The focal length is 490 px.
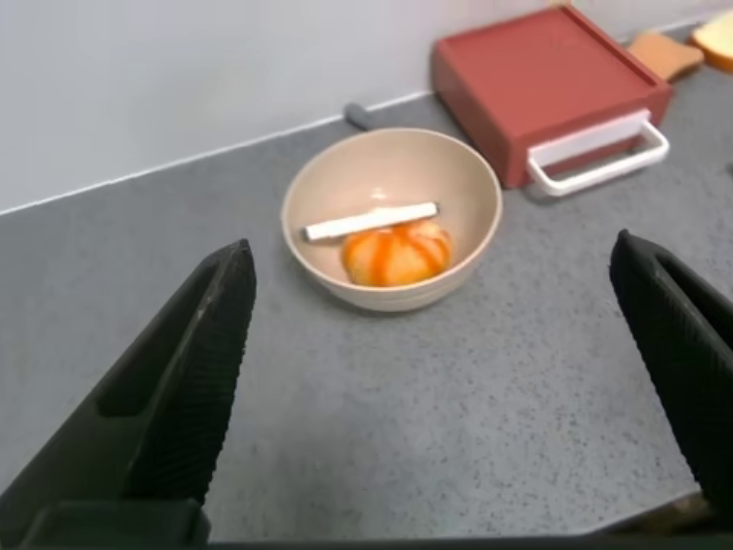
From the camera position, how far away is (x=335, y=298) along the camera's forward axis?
1.675 ft

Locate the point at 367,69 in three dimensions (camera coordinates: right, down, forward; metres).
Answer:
(0.002, -0.268, 0.642)

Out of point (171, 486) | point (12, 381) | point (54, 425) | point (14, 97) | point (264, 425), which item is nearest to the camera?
point (171, 486)

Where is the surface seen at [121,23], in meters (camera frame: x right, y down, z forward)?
(-0.258, -0.266, 0.532)

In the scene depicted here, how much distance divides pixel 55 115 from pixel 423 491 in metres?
0.575

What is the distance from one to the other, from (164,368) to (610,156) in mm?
602

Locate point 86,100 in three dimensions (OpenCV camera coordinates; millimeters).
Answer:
(-321, -201, 582)

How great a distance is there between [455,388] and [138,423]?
0.390 meters

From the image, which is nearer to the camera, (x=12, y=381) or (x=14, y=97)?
(x=12, y=381)

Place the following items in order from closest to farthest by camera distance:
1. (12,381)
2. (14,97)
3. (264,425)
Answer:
(264,425) < (12,381) < (14,97)

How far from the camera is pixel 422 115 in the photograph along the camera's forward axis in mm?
663

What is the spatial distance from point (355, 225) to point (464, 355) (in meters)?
0.164

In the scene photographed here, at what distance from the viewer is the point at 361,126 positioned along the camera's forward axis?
65.3 cm

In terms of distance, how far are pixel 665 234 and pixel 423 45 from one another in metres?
0.376

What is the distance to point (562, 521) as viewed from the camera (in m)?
0.365

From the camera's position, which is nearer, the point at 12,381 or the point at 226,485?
the point at 226,485

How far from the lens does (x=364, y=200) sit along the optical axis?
540 mm

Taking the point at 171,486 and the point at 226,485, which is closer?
the point at 171,486

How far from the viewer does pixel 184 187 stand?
644 millimetres

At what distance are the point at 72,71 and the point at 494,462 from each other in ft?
1.938

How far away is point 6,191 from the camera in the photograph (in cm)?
64.3

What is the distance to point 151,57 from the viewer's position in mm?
565

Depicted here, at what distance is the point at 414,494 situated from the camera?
1.289 ft
